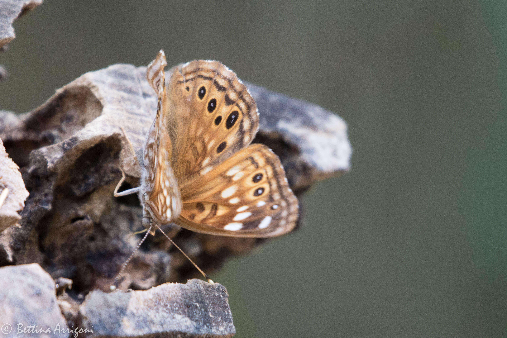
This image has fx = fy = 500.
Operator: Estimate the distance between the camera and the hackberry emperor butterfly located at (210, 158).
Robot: Measured from the camera, the hackberry emperor butterfly located at (210, 158) is 8.7 cm away.
